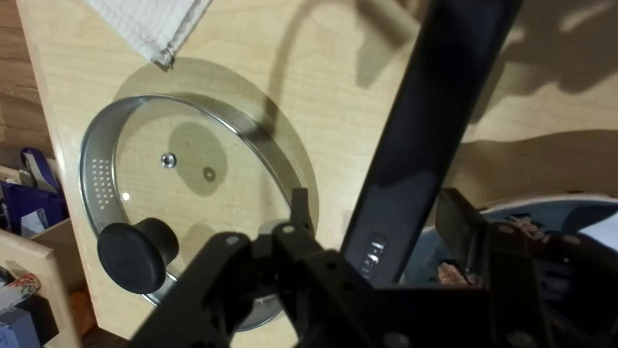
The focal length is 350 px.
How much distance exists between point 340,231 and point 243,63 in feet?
0.45

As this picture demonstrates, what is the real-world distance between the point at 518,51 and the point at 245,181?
0.632 ft

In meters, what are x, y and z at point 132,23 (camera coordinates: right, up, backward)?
(-0.126, 0.107, -0.250)

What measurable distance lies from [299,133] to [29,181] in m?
1.66

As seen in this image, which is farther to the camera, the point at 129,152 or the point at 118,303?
the point at 118,303

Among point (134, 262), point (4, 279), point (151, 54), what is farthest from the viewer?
point (4, 279)

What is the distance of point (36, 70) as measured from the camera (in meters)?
0.31

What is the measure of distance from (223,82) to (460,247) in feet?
0.61

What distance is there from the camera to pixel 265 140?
0.24 metres

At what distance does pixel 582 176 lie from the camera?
0.19m

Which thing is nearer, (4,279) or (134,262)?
(134,262)

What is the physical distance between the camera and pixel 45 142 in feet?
5.05

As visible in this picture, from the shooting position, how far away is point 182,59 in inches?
10.02

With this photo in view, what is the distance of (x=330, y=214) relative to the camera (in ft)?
0.84

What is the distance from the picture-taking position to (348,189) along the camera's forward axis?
245 mm

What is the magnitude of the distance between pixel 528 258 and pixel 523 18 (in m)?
0.13

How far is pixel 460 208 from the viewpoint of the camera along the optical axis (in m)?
0.14

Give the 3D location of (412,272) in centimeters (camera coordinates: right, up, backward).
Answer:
(6.4, -6.2, -22.6)

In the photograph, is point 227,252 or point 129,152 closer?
point 227,252

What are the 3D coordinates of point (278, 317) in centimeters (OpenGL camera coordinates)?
(-2.9, -12.8, -31.7)

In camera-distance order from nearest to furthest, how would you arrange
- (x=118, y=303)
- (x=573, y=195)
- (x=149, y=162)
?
(x=573, y=195), (x=149, y=162), (x=118, y=303)

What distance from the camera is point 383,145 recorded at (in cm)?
15.3

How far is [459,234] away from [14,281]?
1.50 metres
